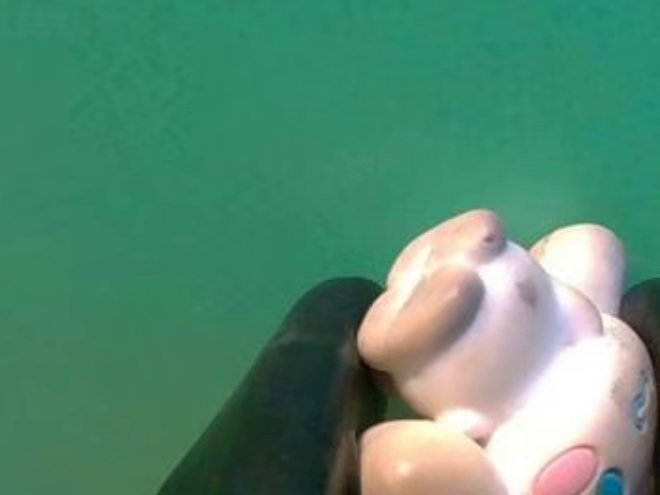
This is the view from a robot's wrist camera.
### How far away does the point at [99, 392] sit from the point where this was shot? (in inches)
4.6 inches

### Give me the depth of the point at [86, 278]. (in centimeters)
11.1 centimeters

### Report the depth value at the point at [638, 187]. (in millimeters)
101 millimeters

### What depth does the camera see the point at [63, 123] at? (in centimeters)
10.3 centimeters

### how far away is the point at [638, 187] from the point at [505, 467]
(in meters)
0.047 meters

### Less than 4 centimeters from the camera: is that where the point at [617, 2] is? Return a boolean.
false

